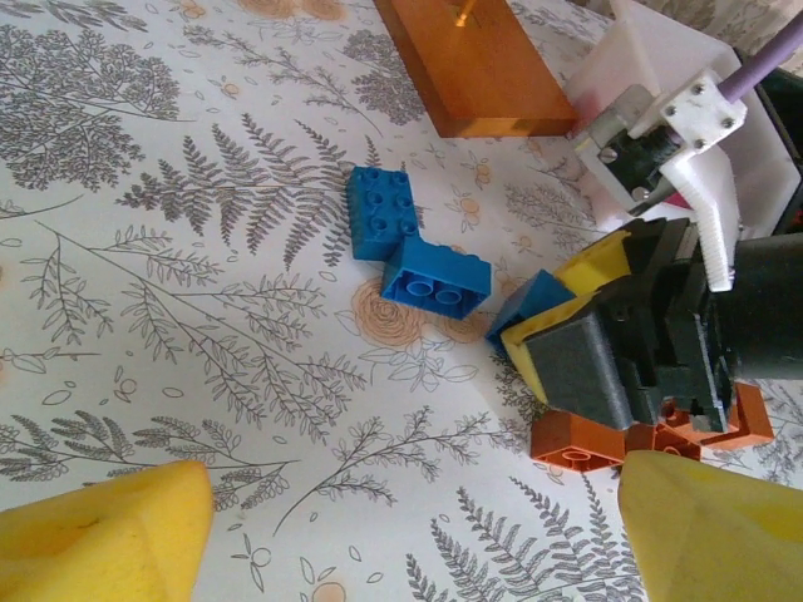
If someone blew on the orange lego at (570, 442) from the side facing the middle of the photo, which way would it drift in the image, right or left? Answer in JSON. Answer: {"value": "right"}
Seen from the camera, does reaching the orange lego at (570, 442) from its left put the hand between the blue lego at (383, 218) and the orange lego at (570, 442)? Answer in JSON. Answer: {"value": "yes"}
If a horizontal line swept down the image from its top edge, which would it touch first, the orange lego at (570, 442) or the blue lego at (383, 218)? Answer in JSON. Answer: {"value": "the blue lego"}
